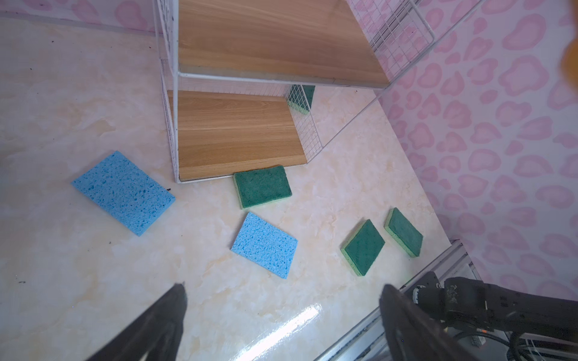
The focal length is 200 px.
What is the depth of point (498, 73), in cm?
55.1
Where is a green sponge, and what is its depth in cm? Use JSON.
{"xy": [400, 228], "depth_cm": 55.2}
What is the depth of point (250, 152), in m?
0.446
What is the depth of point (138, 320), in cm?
7.1
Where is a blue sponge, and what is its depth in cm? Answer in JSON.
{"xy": [117, 186], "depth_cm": 32.1}
